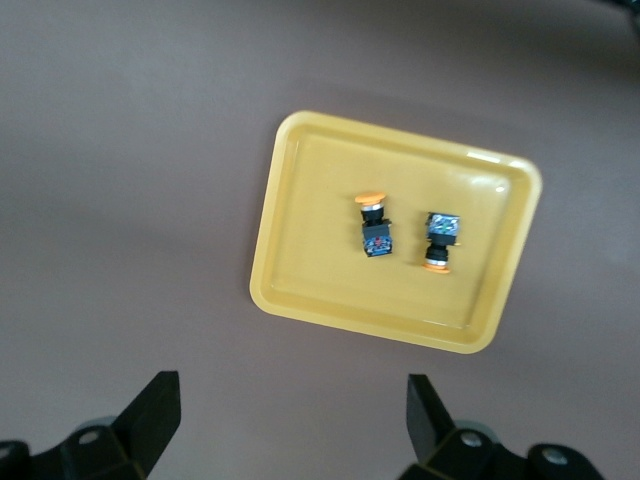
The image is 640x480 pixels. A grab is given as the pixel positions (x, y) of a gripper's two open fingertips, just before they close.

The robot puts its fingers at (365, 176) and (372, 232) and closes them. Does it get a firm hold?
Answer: No

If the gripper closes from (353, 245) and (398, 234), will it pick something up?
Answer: Yes

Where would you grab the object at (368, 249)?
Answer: [[353, 226], [396, 218]]

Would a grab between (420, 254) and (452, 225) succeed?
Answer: No

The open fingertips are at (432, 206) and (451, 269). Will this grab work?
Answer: Yes

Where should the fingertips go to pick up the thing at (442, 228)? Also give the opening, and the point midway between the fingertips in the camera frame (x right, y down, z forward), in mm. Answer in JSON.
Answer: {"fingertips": [[415, 236], [457, 243]], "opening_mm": 56, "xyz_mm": [150, -2, 510]}

